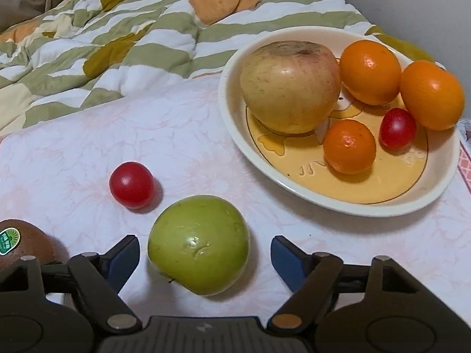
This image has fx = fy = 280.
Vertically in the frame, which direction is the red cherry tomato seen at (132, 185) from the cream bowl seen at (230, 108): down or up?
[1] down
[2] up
[1] down
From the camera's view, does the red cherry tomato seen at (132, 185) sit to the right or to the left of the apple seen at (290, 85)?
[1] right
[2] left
[2] left
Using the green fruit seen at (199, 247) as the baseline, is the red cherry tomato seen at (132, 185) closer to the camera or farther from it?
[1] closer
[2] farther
[2] farther
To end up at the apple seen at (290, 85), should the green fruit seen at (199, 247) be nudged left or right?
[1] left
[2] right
[2] right
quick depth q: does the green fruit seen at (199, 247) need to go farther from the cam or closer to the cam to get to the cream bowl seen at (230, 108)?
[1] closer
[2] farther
[2] farther
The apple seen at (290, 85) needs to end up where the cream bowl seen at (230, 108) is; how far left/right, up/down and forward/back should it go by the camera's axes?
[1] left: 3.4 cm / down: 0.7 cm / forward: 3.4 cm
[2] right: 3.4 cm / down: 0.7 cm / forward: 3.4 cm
[1] left: 3.4 cm / down: 0.7 cm / forward: 3.4 cm
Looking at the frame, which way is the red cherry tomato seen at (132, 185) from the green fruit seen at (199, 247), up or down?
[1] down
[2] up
[2] up
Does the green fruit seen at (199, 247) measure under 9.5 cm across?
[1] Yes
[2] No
[1] Yes
